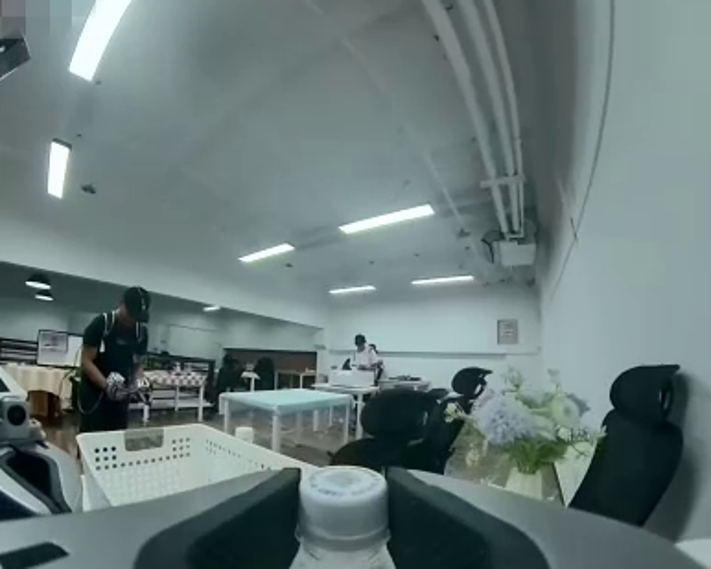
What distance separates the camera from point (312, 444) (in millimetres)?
3247

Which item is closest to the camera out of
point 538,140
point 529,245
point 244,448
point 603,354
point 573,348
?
point 244,448

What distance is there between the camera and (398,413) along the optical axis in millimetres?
746

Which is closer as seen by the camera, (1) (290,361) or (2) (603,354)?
(2) (603,354)

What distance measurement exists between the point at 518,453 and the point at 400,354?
6065mm

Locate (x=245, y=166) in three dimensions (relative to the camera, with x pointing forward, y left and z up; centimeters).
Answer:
(361.0, 146.8, 164.6)

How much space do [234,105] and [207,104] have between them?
0.300 m

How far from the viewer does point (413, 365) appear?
236.19 inches

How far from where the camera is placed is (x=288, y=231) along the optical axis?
536.2 centimetres

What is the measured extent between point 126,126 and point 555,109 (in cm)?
425.8

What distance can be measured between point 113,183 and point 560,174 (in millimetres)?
5625

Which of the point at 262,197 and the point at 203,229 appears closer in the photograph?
the point at 262,197

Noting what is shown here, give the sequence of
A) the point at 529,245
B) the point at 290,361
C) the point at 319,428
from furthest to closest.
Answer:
1. the point at 290,361
2. the point at 319,428
3. the point at 529,245

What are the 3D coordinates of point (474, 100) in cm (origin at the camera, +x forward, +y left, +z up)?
(159.4, -74.5, 118.8)

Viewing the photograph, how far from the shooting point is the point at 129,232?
403.3 centimetres

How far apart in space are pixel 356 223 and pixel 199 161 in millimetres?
2287

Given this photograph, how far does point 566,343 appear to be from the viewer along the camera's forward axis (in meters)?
2.472

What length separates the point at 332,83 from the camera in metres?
2.453

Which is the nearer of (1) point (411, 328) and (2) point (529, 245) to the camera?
(2) point (529, 245)

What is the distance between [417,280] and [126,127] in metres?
5.517

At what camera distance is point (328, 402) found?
8.568 feet

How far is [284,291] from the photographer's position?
6286mm

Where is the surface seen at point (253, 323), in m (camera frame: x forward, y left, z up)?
(5.927, 2.279, -0.824)
